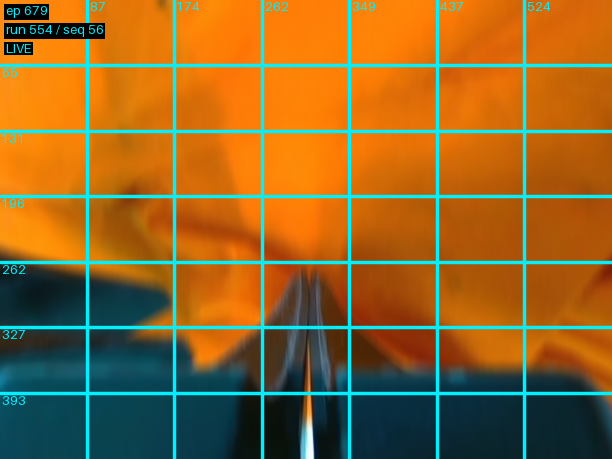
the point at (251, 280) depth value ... 0.173 m
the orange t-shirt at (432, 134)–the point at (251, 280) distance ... 0.087 m
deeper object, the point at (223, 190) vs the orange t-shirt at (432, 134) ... the point at (223, 190)
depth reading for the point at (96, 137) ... 0.216 m
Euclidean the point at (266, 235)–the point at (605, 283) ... 0.111 m
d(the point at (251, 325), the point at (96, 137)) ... 0.118 m
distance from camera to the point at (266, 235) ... 0.173 m
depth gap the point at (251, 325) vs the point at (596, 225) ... 0.090 m
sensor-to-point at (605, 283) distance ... 0.105 m
